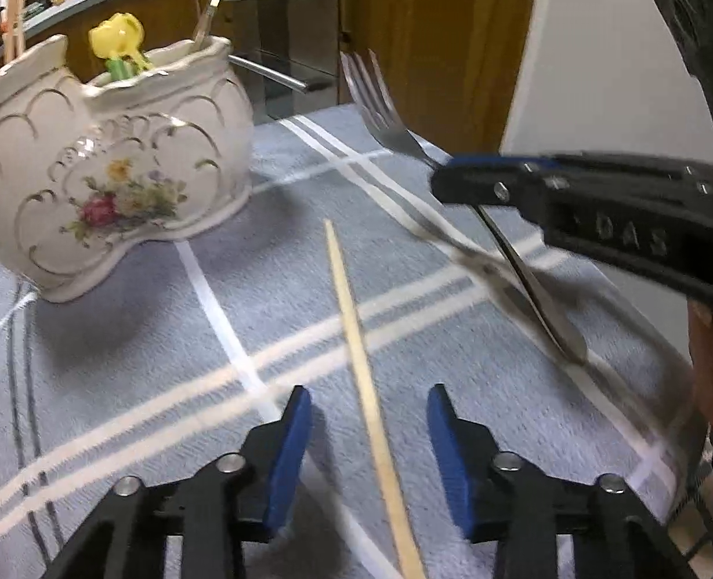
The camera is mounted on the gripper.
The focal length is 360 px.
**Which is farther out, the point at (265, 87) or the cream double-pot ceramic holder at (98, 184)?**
The point at (265, 87)

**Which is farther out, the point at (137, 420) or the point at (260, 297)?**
The point at (260, 297)

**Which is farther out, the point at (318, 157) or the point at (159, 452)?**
The point at (318, 157)

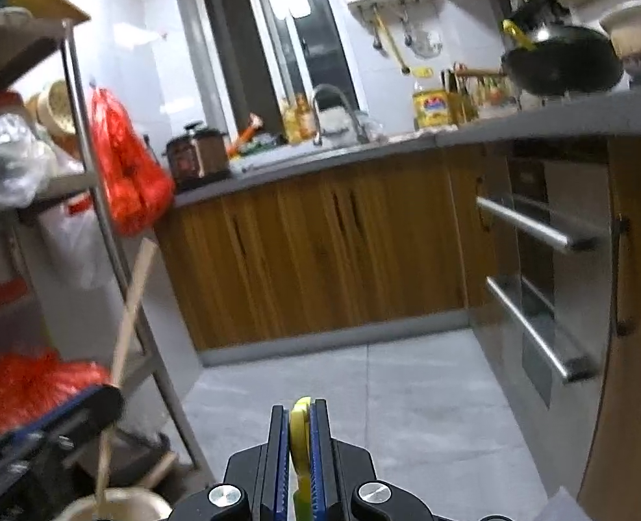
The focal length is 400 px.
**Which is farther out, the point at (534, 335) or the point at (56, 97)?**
The point at (56, 97)

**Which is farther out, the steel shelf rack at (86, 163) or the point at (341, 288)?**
The point at (341, 288)

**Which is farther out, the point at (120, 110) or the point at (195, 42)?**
The point at (195, 42)

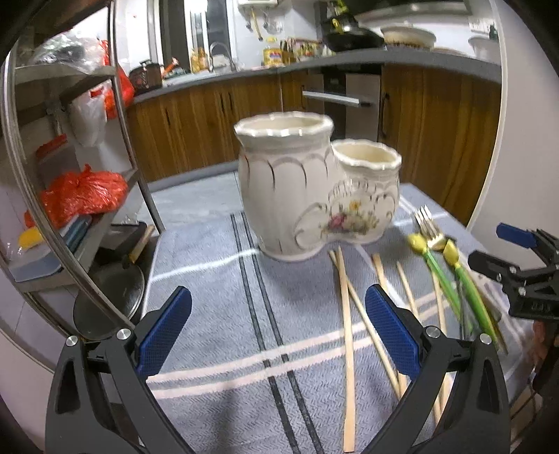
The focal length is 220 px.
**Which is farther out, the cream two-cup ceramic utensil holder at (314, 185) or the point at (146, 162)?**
The point at (146, 162)

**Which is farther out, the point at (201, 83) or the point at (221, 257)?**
The point at (201, 83)

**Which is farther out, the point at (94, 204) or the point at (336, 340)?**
The point at (94, 204)

